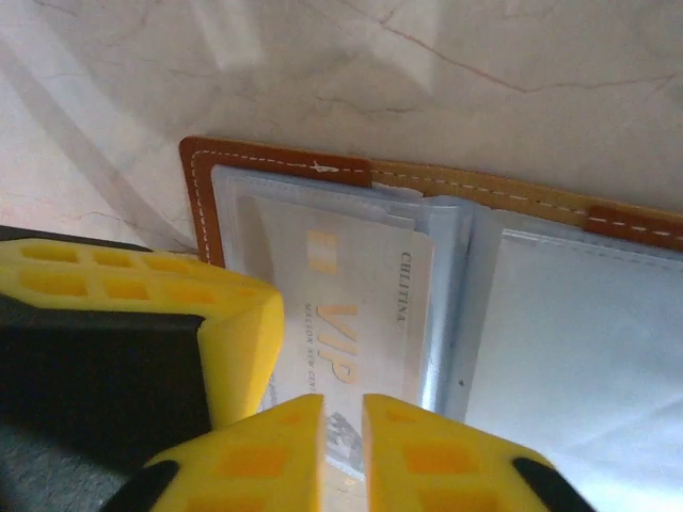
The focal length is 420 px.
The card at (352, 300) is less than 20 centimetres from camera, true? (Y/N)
Y.
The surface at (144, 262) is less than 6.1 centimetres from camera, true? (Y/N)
N.
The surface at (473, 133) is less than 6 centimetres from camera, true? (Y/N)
N.
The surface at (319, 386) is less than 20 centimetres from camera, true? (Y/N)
Y.
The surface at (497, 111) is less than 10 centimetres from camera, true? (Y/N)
Y.
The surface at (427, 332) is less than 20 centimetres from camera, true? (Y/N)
Y.
